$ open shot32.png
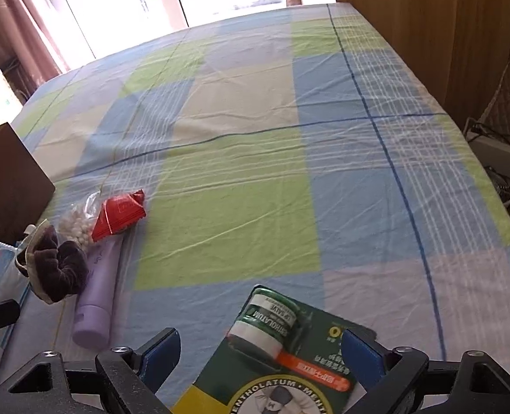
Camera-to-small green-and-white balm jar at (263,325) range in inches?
6.8 inches
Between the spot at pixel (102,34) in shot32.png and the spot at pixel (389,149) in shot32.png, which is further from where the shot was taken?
the spot at pixel (102,34) in shot32.png
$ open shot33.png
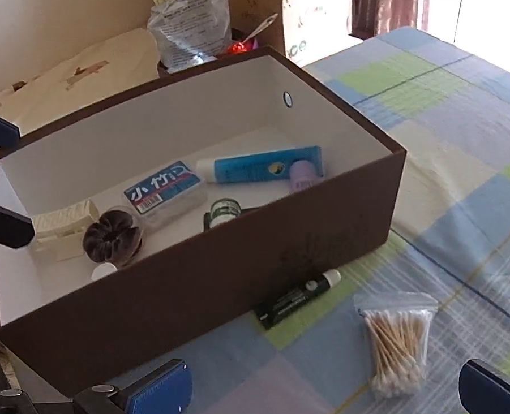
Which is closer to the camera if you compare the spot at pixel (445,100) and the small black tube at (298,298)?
the small black tube at (298,298)
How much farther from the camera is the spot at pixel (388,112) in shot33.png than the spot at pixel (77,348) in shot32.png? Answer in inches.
13.6 inches
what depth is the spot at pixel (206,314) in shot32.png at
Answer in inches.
8.6 inches
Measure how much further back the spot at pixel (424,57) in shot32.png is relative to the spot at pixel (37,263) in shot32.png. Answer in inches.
19.7 inches
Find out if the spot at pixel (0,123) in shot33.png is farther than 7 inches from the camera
yes
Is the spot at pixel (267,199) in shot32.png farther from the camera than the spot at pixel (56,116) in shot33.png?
no
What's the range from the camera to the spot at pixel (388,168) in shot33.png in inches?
13.0 inches
